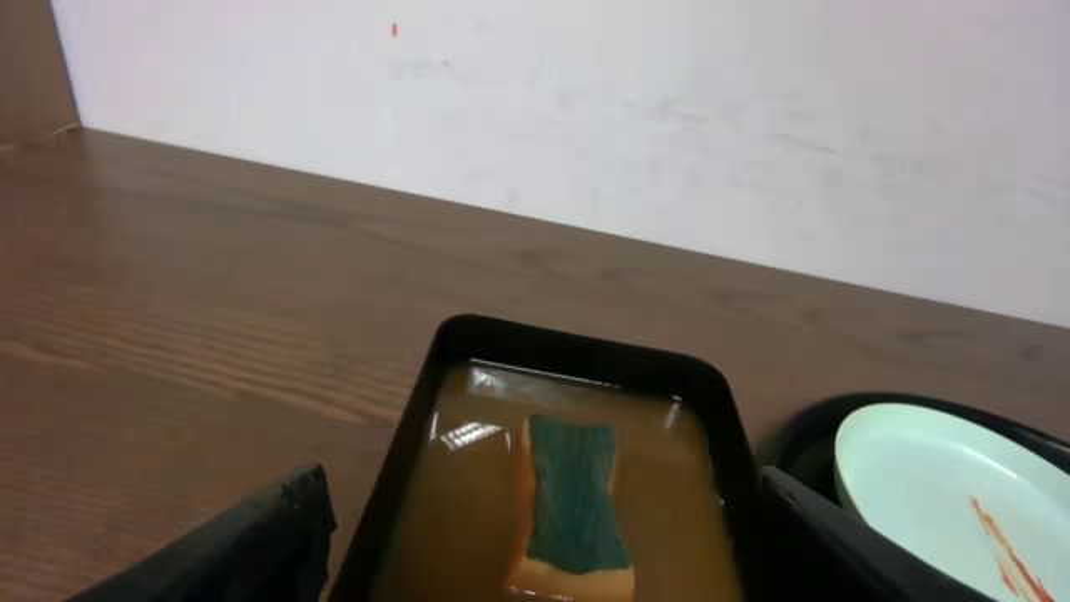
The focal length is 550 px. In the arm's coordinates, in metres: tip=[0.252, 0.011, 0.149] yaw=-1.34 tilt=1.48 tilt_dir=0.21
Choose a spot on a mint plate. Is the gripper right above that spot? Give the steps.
Mint plate: at (960, 485)
Where the gripper would land: below the image
Gap right in the image ≈ 0.308 m
Gap up in the image ≈ 0.172 m
Image right, in the arm's axes = (cos(yaw), sin(yaw)) = (cos(-1.34), sin(-1.34)) = (0.229, -0.973)
Image up, in the arm's axes = (-sin(yaw), cos(yaw)) = (0.973, 0.229)
Move = gap right × image right + gap up × image up = 0.308 × (0.229, -0.973) + 0.172 × (0.973, 0.229) = (0.238, -0.260) m
New position = tip + move = (0.252, 0.011) + (0.238, -0.260) = (0.490, -0.249) m
Length of the move = √(0.238² + (-0.260)²) = 0.352 m
Lined up (within 0.02 m)? 0.352 ≥ 0.02, so no
